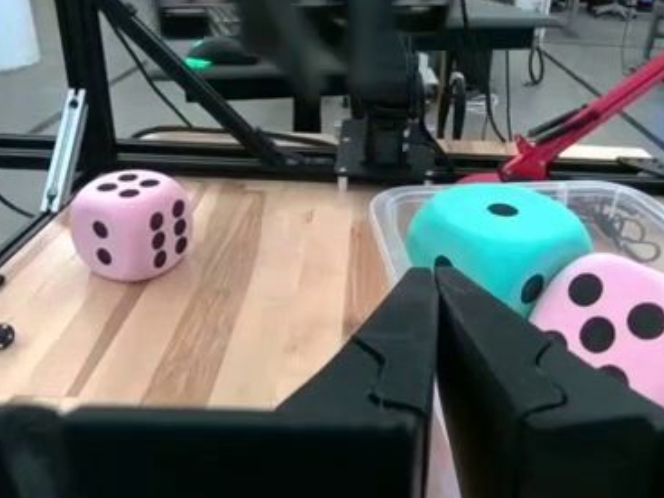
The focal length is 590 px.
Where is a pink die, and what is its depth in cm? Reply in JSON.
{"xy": [643, 329], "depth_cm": 25.9}
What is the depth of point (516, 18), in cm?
118.2
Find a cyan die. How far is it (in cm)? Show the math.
Position in the image: (491, 230)
Edge pixels: (425, 205), (562, 268)
Size in the image = sqrt((562 - 425)^2 + (268 - 205)^2) = 151 px
True size: about 8.1 cm
Depth = focal length * true size / size in the image = 590 * 8.1 / 151 = 31.6 cm
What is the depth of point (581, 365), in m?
0.07
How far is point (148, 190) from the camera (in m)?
0.52
